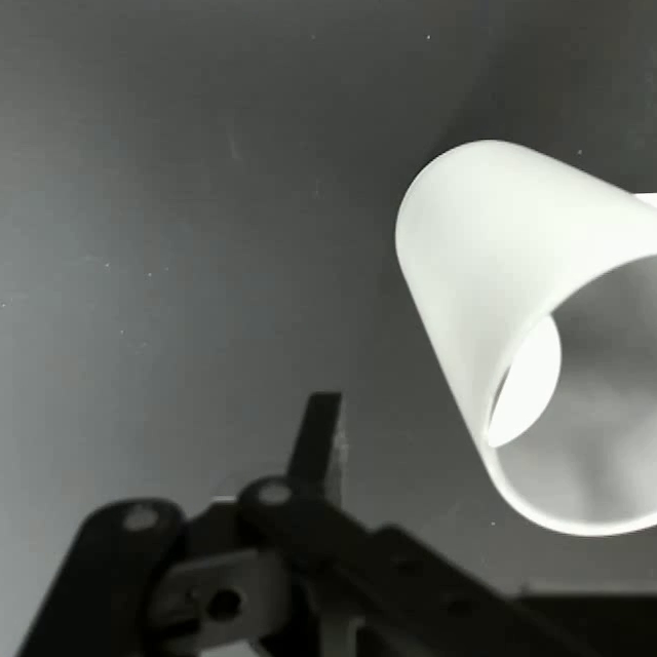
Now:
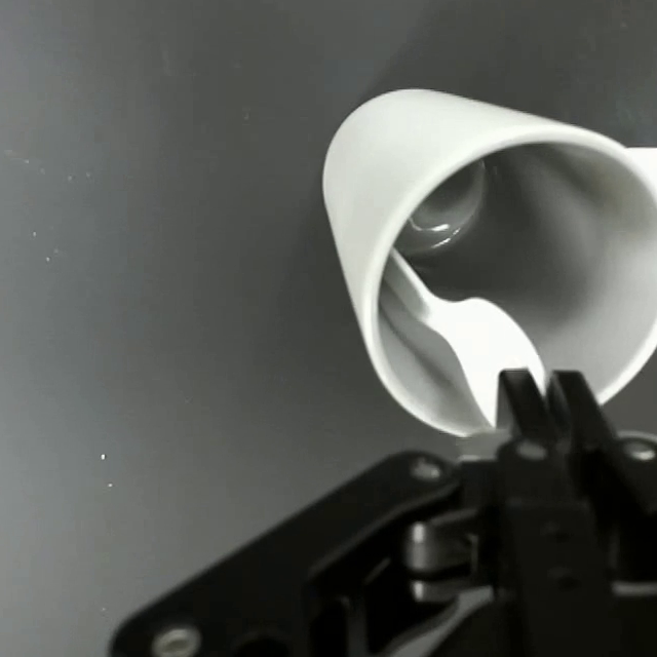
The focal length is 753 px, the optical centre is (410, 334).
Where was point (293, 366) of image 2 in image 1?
[376, 416]
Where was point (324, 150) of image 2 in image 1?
[395, 207]
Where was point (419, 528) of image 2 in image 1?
on the gripper
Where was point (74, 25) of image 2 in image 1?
[139, 119]
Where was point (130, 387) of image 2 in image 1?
[222, 453]
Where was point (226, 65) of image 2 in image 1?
[291, 138]
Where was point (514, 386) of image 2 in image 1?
on the gripper
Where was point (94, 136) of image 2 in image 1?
[168, 223]
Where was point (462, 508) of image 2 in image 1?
on the gripper
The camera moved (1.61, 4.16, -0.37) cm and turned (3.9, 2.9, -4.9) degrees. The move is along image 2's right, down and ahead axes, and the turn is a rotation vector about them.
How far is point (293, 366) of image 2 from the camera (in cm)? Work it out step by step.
In image 1: (376, 416)
Lens distortion: small
Without the rotation = (376, 416) rotated by (-3.9, -2.9, 4.9) degrees = (328, 464)
Disparity in y = 464 - 366 = 98 px
Pixels from centre = 464 - 334 = 130 px
Depth = (focal length × move down - pixels from centre × move ahead) / disparity = (753 × 4.16 - 130 × (-0.37)) / 98 = (3132.48 - (-48.1)) / 98 = 3180.58 / 98 = 32.5 cm
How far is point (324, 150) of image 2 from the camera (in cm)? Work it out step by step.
In image 1: (395, 207)
Lens distortion: small
Without the rotation = (395, 207) rotated by (-3.9, -2.9, 4.9) degrees = (366, 257)
Disparity in y = 257 - 150 = 107 px
Pixels from centre = 257 - 334 = -77 px
Depth = (focal length × move down - pixels from centre × move ahead) / disparity = (753 × 4.16 - (-77) × (-0.37)) / 107 = (3132.48 - 28.49) / 107 = 3103.99 / 107 = 29.0 cm
